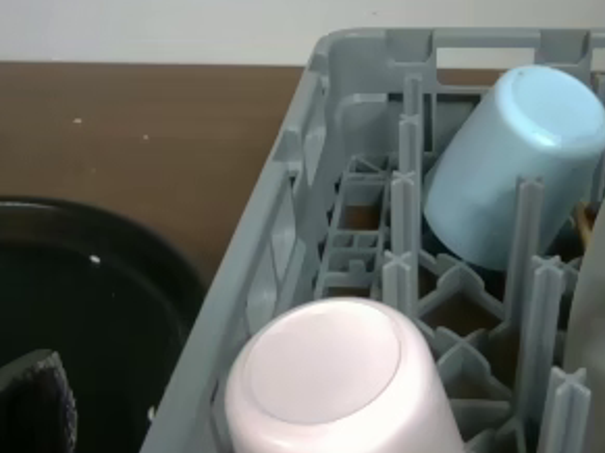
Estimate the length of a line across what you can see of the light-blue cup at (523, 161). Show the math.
True span ≈ 10.5 cm
Edge pixels: (457, 252), (581, 82)
Span in pixels = √((581 − 457)² + (252 − 82)²) = 210 px
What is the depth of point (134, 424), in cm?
28.9
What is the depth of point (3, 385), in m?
0.080
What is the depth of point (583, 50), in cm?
42.2
